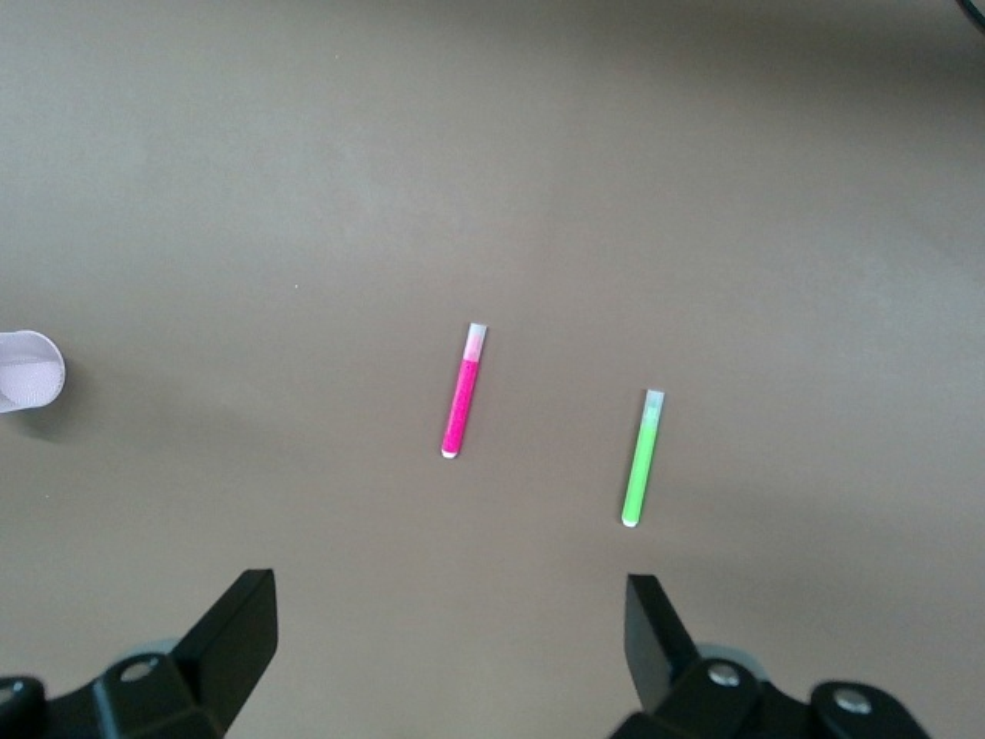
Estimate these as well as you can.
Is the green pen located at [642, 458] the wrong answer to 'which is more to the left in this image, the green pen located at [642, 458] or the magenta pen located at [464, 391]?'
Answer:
Yes.
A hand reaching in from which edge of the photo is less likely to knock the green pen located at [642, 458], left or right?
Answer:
Left.
